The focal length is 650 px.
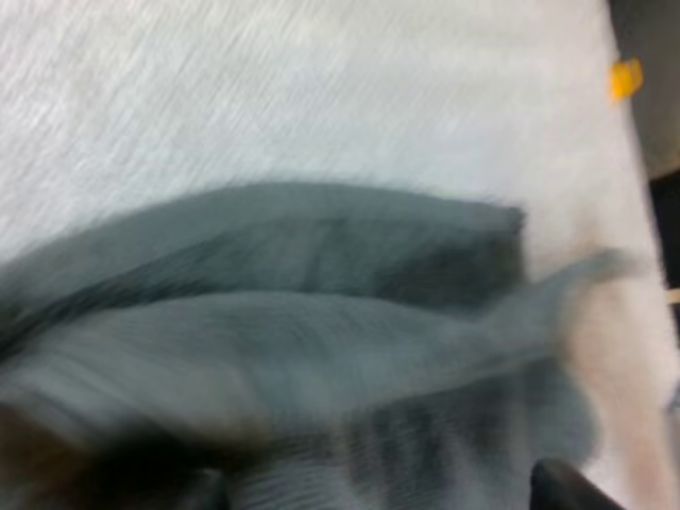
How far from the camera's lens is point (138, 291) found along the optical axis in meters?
0.112

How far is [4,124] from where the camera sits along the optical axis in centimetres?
16.9
